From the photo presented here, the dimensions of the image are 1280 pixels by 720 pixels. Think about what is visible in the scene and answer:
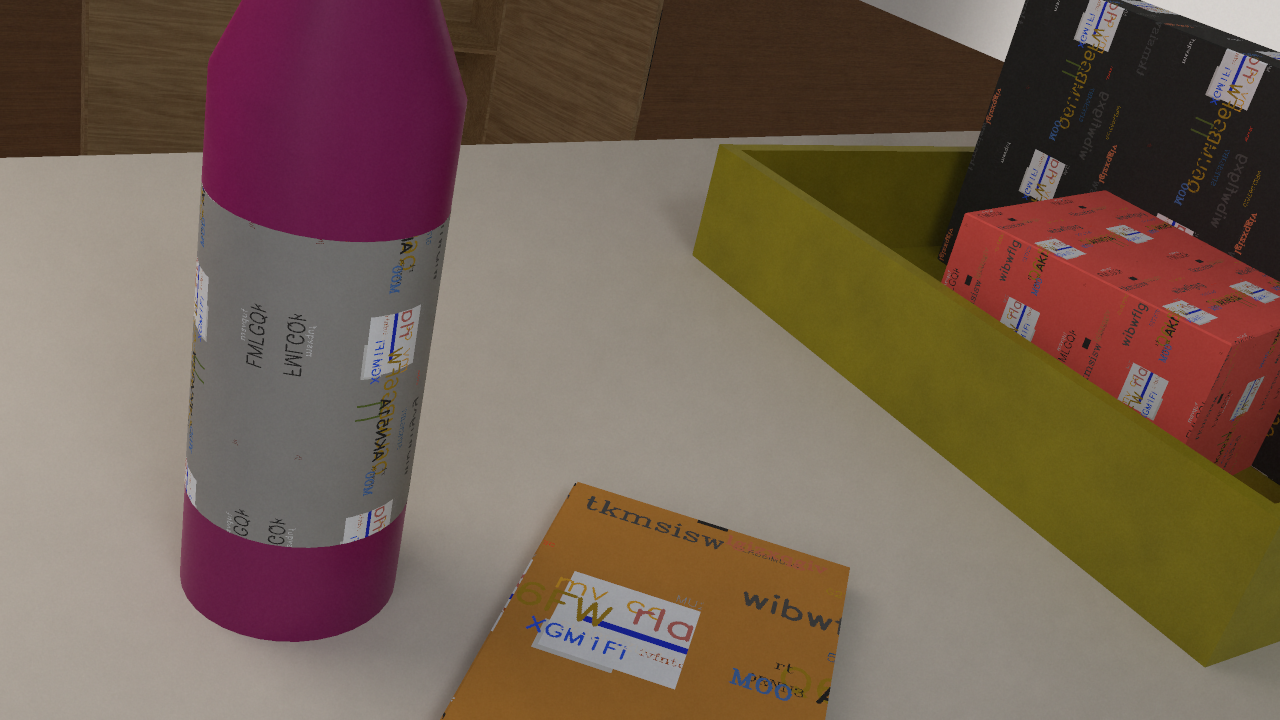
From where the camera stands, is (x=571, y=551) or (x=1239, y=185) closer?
(x=571, y=551)

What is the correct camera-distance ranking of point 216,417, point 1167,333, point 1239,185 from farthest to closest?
point 1239,185, point 1167,333, point 216,417

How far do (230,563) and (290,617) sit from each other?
0.090ft

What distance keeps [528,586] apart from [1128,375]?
32.8 cm

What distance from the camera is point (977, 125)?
15.742 ft

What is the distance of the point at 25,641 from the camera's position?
0.414m

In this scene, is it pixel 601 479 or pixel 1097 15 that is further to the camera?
pixel 1097 15

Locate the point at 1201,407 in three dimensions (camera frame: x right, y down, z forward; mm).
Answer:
(264, 22, 605)

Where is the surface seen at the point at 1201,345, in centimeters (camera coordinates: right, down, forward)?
(26.1, -0.7, 60.0)

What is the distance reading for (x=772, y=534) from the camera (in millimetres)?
558

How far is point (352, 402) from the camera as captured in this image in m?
0.401

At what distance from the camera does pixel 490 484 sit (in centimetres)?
54.7

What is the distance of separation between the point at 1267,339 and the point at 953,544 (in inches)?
7.47

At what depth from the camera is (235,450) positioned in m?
0.406

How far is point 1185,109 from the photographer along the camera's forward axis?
0.728 metres

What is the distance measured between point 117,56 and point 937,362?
2084mm

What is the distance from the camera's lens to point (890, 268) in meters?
0.673

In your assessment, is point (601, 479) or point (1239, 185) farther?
point (1239, 185)

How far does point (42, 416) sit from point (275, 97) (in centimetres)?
24.1

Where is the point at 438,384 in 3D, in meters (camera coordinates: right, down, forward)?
(-0.096, 0.012, 0.612)

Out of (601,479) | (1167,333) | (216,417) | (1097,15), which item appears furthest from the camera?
(1097,15)

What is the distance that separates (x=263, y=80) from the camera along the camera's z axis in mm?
355

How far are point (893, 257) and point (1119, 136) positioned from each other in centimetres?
19.5
